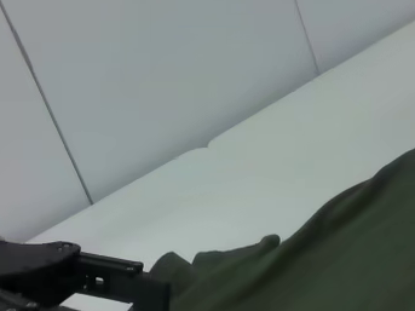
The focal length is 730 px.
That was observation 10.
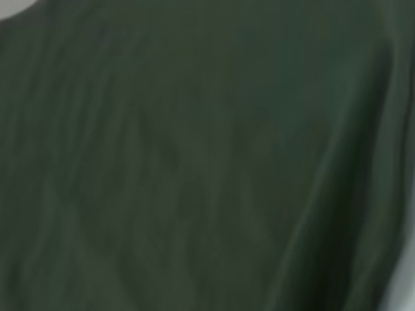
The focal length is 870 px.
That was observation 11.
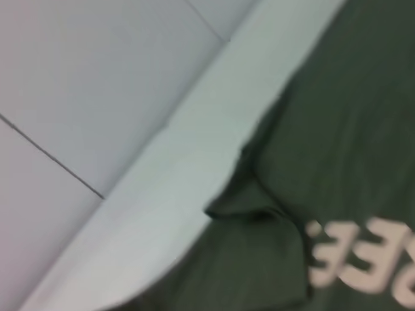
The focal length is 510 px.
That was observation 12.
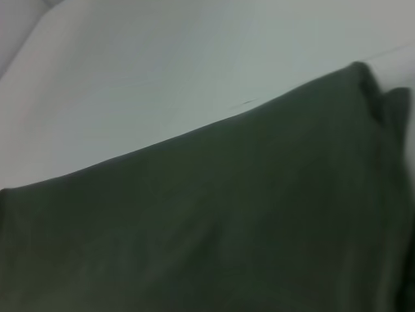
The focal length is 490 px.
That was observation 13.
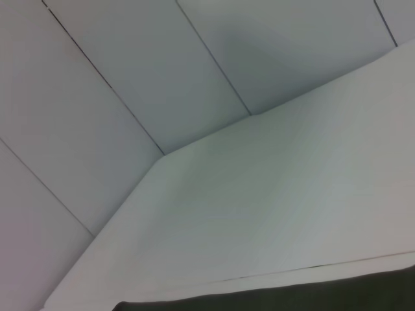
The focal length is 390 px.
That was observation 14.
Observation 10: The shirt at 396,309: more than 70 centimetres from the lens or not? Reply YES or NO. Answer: NO
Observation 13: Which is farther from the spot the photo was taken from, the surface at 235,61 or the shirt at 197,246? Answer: The surface at 235,61 is farther.
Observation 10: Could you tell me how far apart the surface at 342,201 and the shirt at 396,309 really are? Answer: 16.2 centimetres
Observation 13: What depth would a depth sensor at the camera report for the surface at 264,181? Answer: I'd say 36.3 centimetres.
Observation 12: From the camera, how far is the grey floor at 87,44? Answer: The depth is 86.9 centimetres.
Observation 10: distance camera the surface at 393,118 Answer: Somewhere near 78.5 centimetres.
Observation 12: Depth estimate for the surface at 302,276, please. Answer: Roughly 37.4 centimetres from the viewpoint.
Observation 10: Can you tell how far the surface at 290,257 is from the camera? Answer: Roughly 56.7 centimetres from the viewpoint.
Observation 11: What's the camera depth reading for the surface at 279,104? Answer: Maybe 40.2 centimetres.
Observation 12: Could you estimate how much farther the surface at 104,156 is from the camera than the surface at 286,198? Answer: My estimate is 42.0 centimetres.
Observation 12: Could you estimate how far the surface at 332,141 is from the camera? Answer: Somewhere near 47.3 centimetres.
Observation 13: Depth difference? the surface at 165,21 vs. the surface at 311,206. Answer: Around 38.4 centimetres, I think.
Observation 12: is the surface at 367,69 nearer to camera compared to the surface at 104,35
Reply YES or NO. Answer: YES
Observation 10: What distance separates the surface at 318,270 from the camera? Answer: 55.0 centimetres, roughly.
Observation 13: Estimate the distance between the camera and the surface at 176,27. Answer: About 66.5 centimetres.
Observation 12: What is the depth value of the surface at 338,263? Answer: Approximately 36.1 centimetres.
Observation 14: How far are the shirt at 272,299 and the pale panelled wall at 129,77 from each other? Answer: That's roughly 86.0 centimetres.
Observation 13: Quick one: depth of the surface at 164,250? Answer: Maybe 39.0 centimetres.
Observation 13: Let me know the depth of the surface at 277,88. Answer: The surface at 277,88 sits about 43.7 centimetres away.
